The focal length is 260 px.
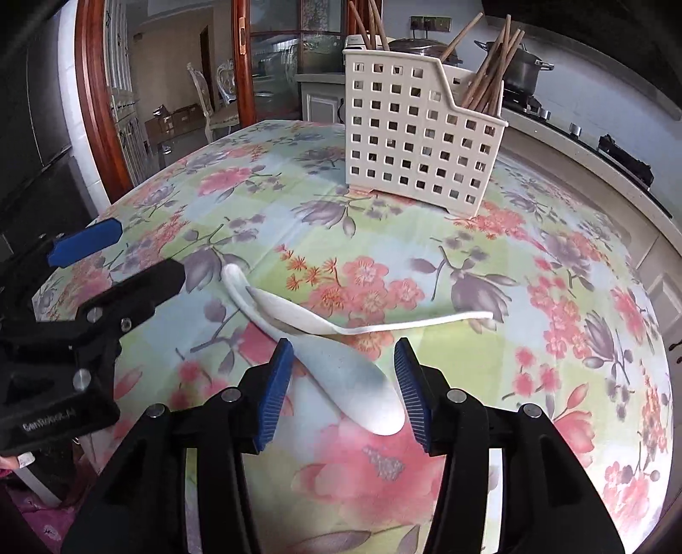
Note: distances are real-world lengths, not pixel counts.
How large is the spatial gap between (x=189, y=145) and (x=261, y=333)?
399.7 centimetres

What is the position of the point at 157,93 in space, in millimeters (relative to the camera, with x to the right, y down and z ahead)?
(-3667, -3721, 3199)

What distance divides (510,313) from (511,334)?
0.019 m

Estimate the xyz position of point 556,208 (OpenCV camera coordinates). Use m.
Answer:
(0.327, -0.112, 0.292)

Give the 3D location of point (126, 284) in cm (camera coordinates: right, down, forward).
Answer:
(-8.6, 0.1, 7.8)

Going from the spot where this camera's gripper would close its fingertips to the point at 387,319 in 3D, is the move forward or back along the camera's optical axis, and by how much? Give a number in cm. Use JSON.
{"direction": "forward", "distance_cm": 3.2}

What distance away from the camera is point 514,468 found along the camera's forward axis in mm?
48

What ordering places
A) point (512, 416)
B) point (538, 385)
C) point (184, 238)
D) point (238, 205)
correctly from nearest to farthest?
point (512, 416), point (538, 385), point (184, 238), point (238, 205)

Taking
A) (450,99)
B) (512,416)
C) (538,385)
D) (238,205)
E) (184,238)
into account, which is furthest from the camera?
(238,205)

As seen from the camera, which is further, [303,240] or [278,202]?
[278,202]

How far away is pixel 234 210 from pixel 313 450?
228mm

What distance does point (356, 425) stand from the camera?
11.8 centimetres

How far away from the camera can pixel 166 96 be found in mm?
3380

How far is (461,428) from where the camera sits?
0.061m

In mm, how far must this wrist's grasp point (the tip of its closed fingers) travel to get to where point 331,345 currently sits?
16

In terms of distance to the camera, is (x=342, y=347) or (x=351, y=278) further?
(x=351, y=278)

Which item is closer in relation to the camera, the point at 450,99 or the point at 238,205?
the point at 450,99

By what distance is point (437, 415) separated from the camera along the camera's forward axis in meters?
0.071

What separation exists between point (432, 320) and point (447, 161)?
14.8 centimetres

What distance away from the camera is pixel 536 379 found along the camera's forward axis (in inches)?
5.04

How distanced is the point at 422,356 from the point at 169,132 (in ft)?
18.419

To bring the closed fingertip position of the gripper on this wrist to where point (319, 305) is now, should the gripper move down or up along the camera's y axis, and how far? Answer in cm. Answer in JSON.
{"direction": "up", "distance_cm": 2.1}

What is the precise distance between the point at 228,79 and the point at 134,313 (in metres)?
3.602

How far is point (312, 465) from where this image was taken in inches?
4.05

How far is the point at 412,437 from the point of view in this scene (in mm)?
113

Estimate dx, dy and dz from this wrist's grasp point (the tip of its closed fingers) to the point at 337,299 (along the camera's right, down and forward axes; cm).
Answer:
(-0.5, -2.5, 4.3)

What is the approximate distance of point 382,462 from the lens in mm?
105
